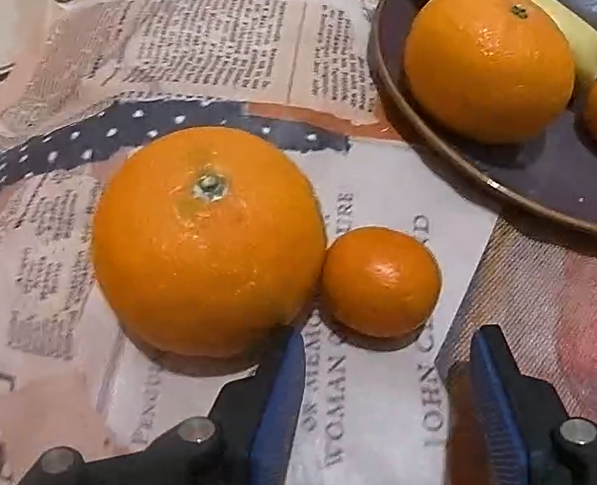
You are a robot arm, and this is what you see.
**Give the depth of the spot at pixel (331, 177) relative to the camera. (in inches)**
about 6.6 in

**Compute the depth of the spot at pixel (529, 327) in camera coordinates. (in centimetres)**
about 13.9 cm

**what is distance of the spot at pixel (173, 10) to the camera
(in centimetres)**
about 20.4 cm

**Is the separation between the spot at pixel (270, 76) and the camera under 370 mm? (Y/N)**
Y

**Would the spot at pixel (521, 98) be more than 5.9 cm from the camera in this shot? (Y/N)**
Y

